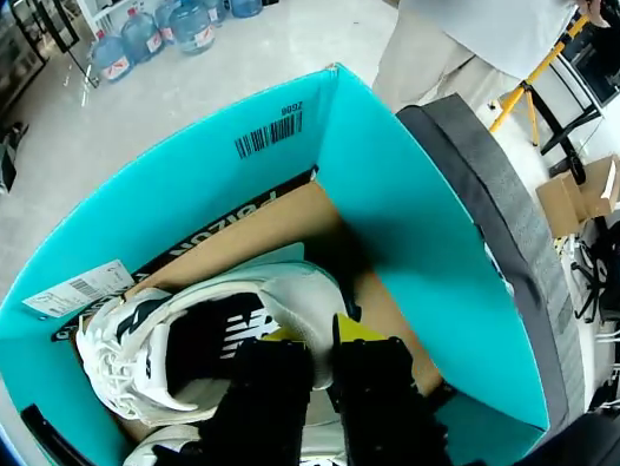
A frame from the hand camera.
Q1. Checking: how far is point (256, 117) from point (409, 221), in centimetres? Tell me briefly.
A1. Straight line: 10.1 centimetres.

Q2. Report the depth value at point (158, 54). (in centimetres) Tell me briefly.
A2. 126.6 centimetres, roughly.

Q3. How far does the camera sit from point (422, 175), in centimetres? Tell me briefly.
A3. It's 10.3 centimetres away.

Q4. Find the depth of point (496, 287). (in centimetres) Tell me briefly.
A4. It's roughly 8.9 centimetres from the lens.

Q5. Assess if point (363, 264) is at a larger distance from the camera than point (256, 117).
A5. yes

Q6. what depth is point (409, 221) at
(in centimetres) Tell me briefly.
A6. About 13.5 centimetres.

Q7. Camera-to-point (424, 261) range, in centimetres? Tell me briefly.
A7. The camera is 14.1 centimetres from point (424, 261).

